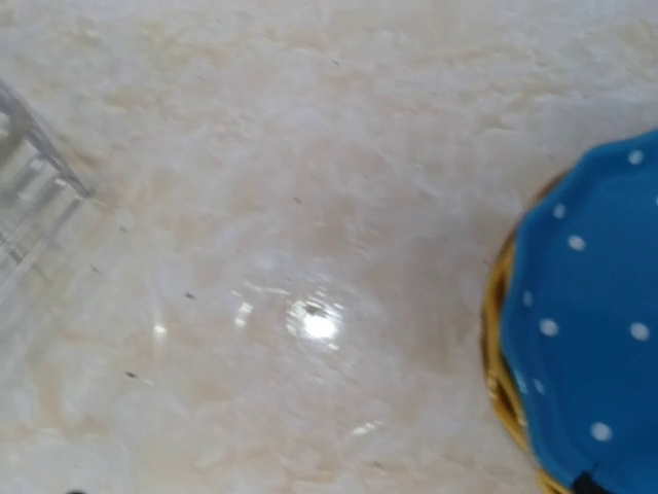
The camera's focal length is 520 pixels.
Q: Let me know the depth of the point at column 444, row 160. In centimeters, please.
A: Its depth is about 31.4 centimeters.
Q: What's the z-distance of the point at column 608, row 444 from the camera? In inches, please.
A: 7.3 inches, roughly.
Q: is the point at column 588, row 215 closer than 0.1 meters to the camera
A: no
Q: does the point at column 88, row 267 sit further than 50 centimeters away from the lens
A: no
